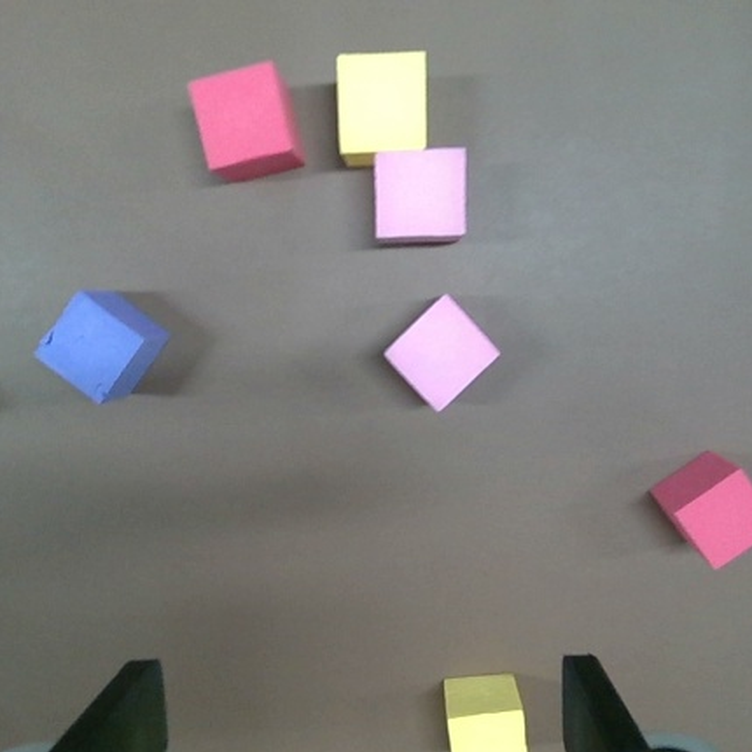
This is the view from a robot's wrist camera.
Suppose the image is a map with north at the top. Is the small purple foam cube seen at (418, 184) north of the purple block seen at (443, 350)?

yes

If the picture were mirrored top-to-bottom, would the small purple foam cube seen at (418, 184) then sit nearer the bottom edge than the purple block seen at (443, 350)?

yes

